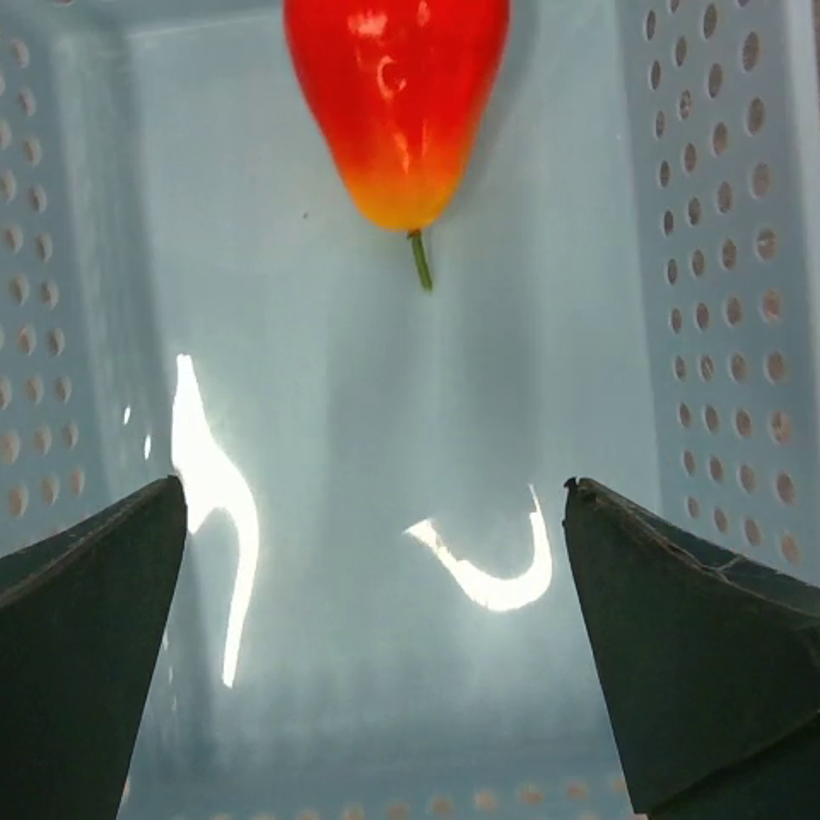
Moving the light-blue basket at pixel 135,286 horizontally to reach the red pepper: right or left?
right

To bring the light-blue basket at pixel 135,286 over to the red pepper, does the robot need to move it down or up in the image?
up

